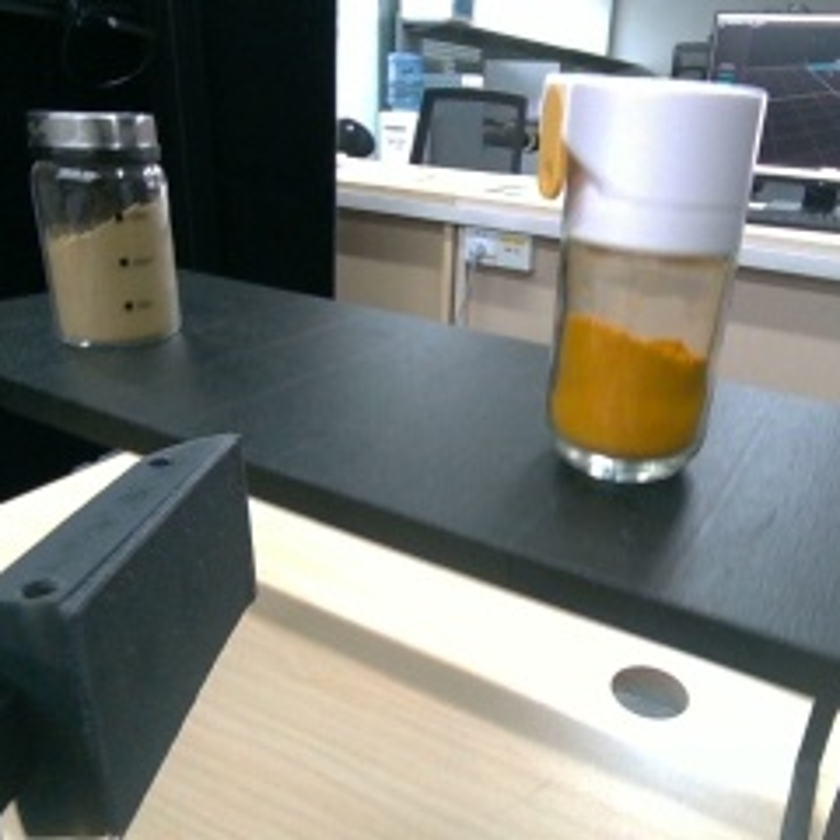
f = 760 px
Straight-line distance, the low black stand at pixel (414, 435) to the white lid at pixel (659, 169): 140 mm.
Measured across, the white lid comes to 64 mm.
